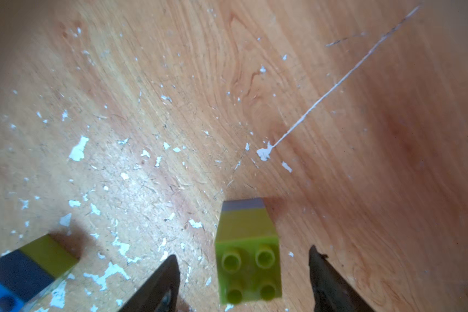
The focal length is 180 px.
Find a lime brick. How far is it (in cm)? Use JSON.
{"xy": [247, 226], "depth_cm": 10.1}
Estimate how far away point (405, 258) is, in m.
0.159
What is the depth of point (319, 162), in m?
0.147
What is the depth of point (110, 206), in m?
0.144
